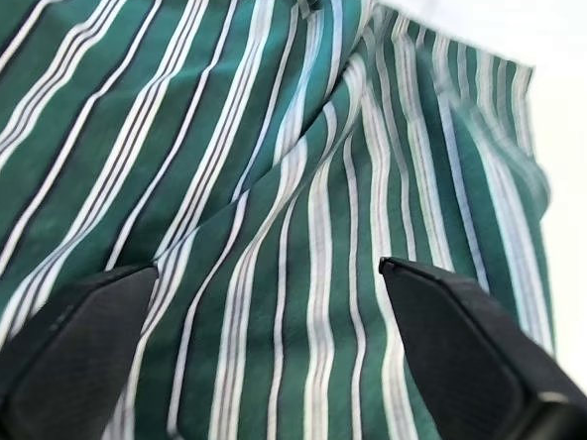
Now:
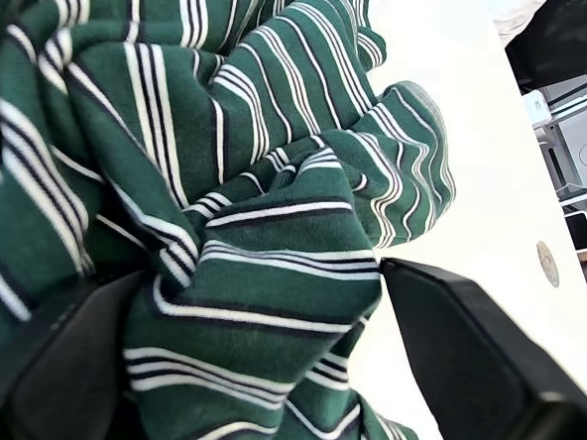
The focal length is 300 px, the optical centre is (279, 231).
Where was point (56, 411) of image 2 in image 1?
on the gripper
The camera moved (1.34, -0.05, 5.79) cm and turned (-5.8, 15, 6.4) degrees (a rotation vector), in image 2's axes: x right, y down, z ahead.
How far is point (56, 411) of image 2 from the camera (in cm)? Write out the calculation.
Same point in image 1: it moves with the camera, so can't triangulate
Depth ≈ 5.7 cm
